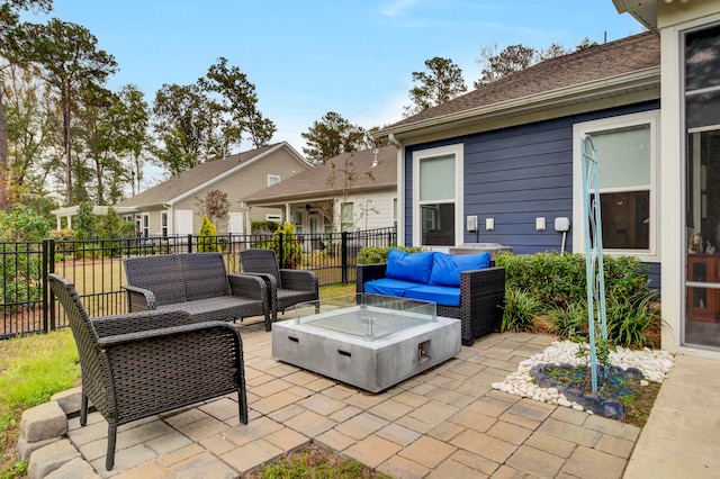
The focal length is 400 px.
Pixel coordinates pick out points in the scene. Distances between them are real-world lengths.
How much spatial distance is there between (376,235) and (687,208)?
724 cm

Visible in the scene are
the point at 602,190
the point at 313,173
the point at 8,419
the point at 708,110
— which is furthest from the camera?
the point at 313,173

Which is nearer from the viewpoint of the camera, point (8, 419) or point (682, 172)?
point (8, 419)

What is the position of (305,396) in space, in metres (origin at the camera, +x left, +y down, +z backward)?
(0.39, 1.13, -2.86)

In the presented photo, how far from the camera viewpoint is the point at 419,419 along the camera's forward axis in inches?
97.6

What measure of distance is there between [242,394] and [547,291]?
3.83 m

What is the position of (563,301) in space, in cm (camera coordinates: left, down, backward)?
(-245, 75, -478)

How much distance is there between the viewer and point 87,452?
6.88ft

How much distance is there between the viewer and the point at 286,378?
3.21m

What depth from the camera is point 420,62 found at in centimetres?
2223

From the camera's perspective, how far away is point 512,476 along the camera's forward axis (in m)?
1.88

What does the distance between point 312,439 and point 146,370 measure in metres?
0.97

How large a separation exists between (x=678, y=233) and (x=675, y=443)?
2338 millimetres

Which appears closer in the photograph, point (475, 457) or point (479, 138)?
point (475, 457)

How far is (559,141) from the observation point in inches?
217

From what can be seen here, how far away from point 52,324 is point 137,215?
21.4m

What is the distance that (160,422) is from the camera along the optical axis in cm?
246

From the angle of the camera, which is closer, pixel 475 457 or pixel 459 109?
pixel 475 457

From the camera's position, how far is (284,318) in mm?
5281

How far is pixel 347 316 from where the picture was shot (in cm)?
367

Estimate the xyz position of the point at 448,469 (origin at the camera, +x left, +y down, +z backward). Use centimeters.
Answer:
(-43, 113, -194)

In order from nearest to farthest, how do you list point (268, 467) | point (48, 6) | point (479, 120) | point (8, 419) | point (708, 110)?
point (268, 467)
point (8, 419)
point (708, 110)
point (479, 120)
point (48, 6)

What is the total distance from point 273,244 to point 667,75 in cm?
676
